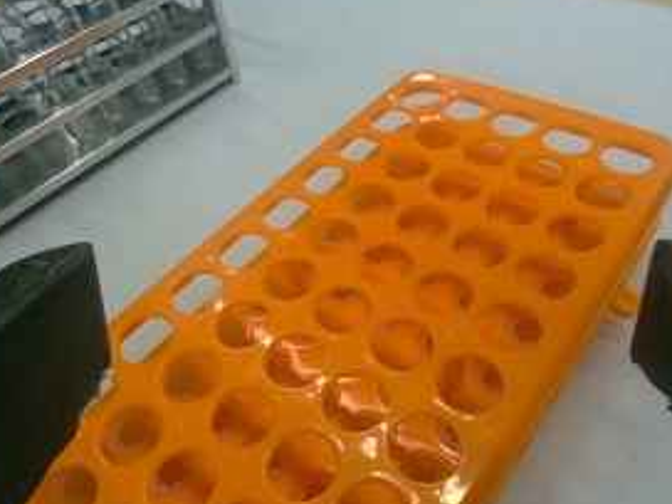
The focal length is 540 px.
**Question:** Pick the farther one: the spot at (581, 30) or the spot at (82, 48).
**Answer:** The spot at (581, 30) is farther.

**Question:** Please tell me the depth of the spot at (426, 189) as seen from the camera.
**Answer:** It's roughly 199 millimetres from the lens.

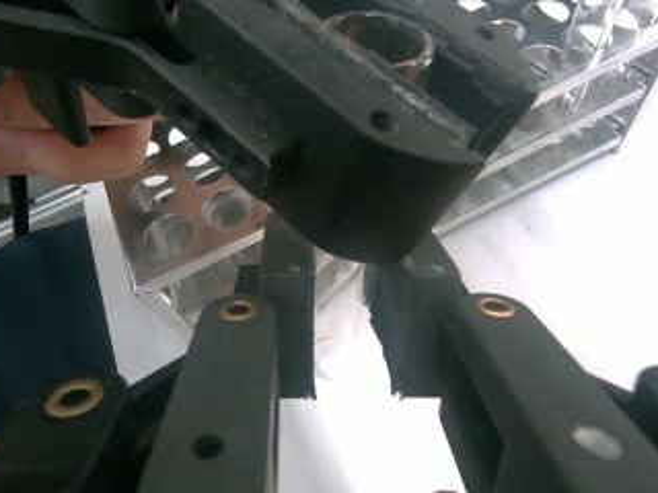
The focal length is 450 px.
**Question:** Pick the farther one: the spot at (628, 342) or the spot at (44, 231).
**Answer:** The spot at (44, 231) is farther.

**Question:** Please tell me the depth of the spot at (305, 374) as seen from the camera.
**Answer:** It's roughly 85 millimetres from the lens.

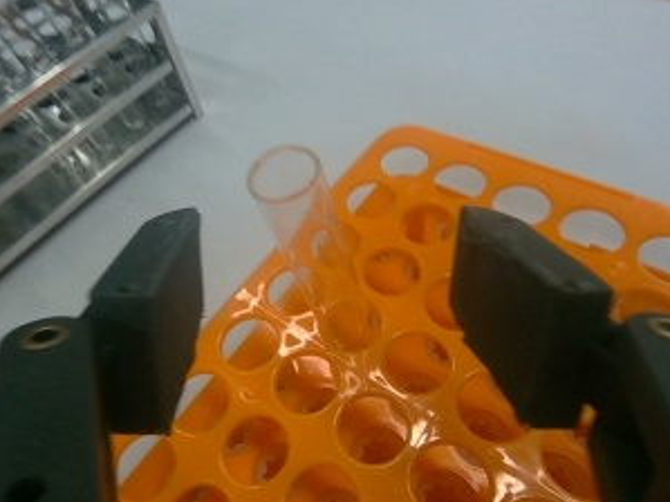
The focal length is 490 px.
**Question:** Pick the farther one: the spot at (36, 388) or the spot at (180, 299).
**Answer:** The spot at (180, 299) is farther.

**Question:** Please tell me the depth of the spot at (77, 305) as seen from the camera.
**Answer:** It's roughly 223 millimetres from the lens.

